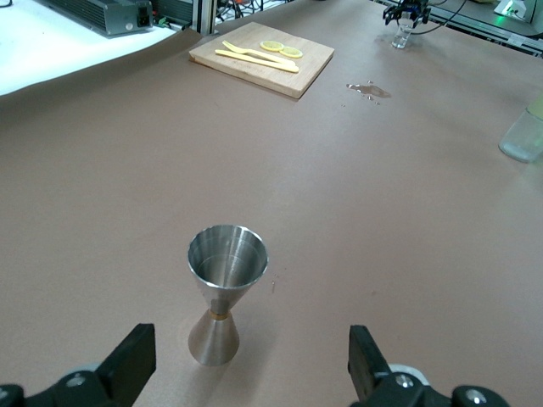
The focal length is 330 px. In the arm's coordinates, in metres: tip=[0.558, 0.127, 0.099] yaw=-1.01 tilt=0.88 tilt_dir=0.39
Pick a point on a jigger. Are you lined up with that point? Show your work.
Jigger: pixel (226, 253)
Where the gripper would land, going straight down: (232, 396)
Gap right in the image ≈ -0.017 m
Gap up in the image ≈ 0.061 m
Image right, in the arm's axes = (cos(yaw), sin(yaw)) = (cos(-1.01), sin(-1.01)) = (0.532, -0.847)
Image up, in the arm's axes = (-sin(yaw), cos(yaw)) = (0.847, 0.532)
Move = gap right * image right + gap up * image up = -0.017 * (0.532, -0.847) + 0.061 * (0.847, 0.532) = (0.043, 0.047) m
New position = tip + move = (0.558, 0.127) + (0.043, 0.047) = (0.601, 0.174) m
Length of the move = sqrt(0.043^2 + 0.047^2) = 0.064 m
Lined up (within 0.02 m)? 0.064 >= 0.02, so no
